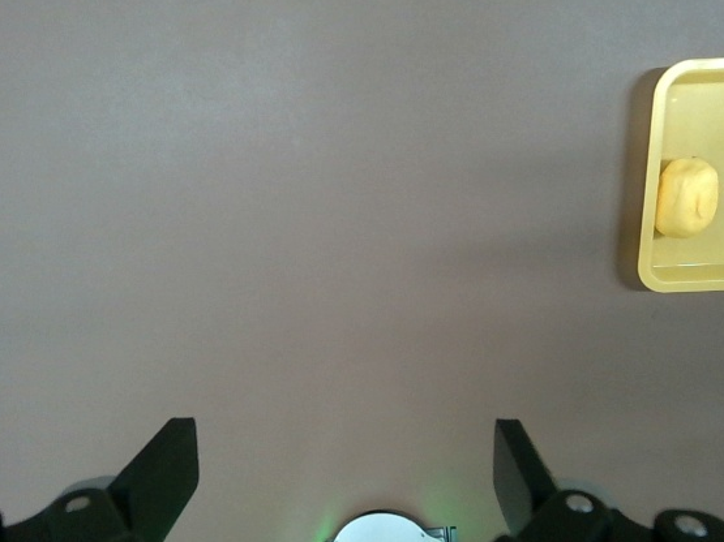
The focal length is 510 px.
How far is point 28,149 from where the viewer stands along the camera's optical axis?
604mm

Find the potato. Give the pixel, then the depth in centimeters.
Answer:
[684,197], 54.0 centimeters

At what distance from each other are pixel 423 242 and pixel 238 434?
362mm

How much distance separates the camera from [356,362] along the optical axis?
656 mm

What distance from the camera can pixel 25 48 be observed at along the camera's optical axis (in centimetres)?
57.2

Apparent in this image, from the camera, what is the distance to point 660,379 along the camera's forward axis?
2.099ft

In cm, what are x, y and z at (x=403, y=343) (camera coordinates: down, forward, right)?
(9.2, 64.6, 5.4)

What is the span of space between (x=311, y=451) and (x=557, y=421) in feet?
1.093

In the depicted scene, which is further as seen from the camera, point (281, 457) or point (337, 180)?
point (281, 457)

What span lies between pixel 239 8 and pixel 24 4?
0.238 metres

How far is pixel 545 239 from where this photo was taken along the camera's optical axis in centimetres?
60.1

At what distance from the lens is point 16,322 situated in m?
0.666

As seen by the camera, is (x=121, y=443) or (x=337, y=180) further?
(x=121, y=443)

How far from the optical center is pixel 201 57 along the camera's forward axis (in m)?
0.566

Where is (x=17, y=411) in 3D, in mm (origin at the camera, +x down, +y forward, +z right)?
(191, 702, -468)

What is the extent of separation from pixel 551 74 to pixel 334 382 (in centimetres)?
45.5

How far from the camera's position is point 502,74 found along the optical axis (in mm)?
555

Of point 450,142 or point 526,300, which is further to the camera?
point 526,300
